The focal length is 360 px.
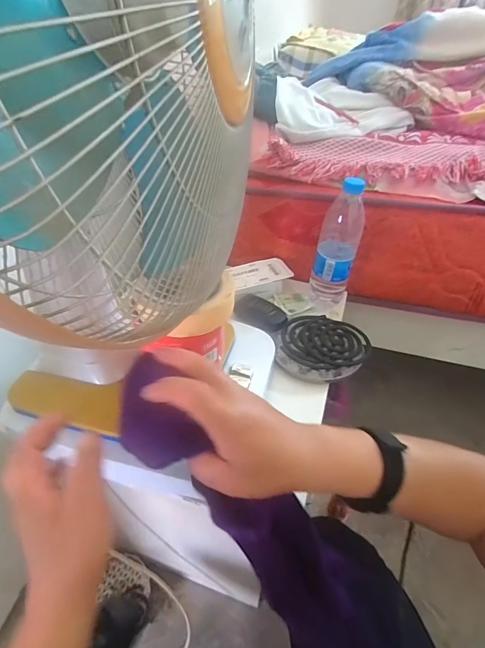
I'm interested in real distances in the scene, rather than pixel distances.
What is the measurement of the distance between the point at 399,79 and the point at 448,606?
1.05m

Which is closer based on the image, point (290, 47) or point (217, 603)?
point (217, 603)

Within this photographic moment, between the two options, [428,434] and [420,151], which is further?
[428,434]

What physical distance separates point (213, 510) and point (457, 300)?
1.932 ft

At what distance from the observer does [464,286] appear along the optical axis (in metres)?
0.65

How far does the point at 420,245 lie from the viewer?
0.63 m

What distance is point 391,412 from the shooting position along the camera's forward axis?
1228mm

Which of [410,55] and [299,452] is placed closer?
[299,452]

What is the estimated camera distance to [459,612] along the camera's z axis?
67.3 centimetres

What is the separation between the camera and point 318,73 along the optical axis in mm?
909

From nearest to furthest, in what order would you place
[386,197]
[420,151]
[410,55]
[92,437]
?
[92,437], [386,197], [420,151], [410,55]

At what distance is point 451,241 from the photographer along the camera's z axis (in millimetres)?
622

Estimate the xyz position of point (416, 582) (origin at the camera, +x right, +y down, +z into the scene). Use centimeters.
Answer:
(35.5, 52.7, 74.0)

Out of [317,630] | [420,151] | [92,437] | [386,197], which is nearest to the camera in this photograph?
[92,437]

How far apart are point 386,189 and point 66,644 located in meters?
0.69

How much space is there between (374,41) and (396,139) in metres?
0.34

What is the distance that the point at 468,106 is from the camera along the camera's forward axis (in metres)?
0.77

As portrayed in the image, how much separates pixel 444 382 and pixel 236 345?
0.79 meters

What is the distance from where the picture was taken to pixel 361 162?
0.66 m

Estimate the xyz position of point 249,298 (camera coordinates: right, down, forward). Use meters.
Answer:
(0.012, -0.044, 0.625)

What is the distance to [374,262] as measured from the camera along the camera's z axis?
65.8cm

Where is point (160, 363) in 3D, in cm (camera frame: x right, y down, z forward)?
(-6.6, 3.1, 29.0)

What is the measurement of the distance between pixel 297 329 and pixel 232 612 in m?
0.57
